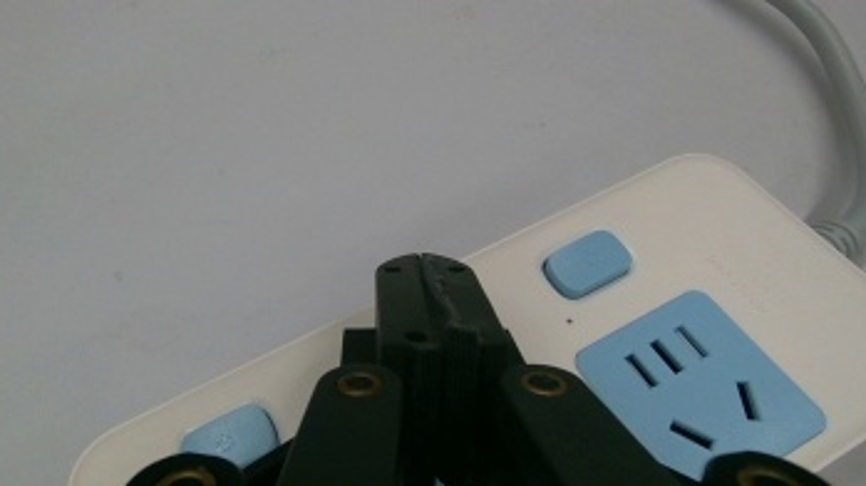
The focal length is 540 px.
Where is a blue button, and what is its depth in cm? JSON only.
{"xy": [589, 261], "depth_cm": 11.7}
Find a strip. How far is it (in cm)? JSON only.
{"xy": [651, 224], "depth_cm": 12.3}
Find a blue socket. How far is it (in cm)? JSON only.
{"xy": [700, 393], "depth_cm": 10.3}
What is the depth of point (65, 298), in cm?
15.9
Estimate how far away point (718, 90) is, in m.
0.182
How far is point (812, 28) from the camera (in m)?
0.182
